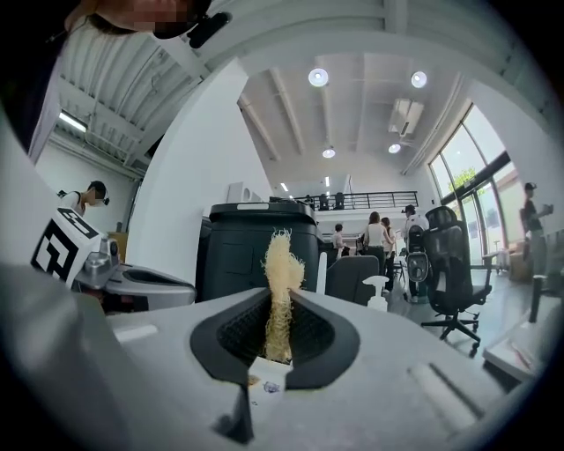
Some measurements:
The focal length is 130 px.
depth order the spot at x=221, y=128 vs the spot at x=354, y=197 - farther - the spot at x=354, y=197
lens-to-spot at x=268, y=329 distance - 0.09 m
nearer the camera, the spot at x=345, y=186 or the spot at x=250, y=102 - the spot at x=250, y=102
camera range to the spot at x=301, y=140 - 4.92 m
the spot at x=300, y=232 depth from viewpoint - 0.54 m
